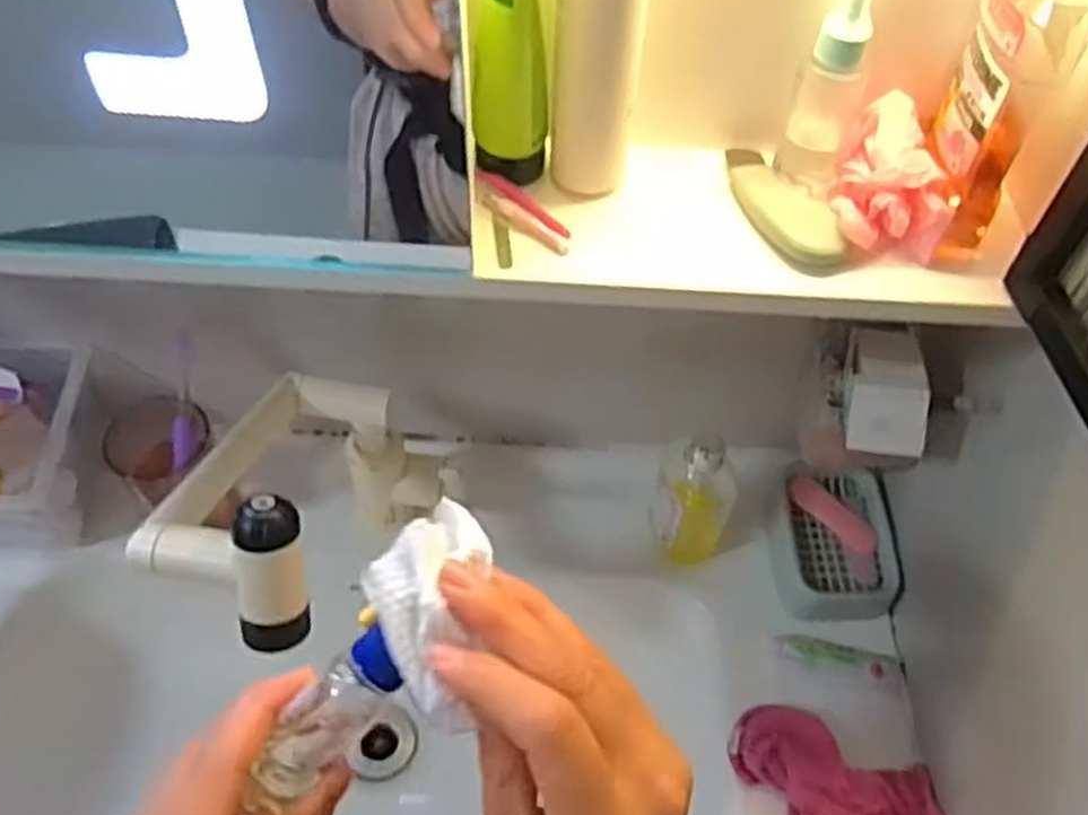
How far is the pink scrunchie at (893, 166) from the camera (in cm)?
44.8
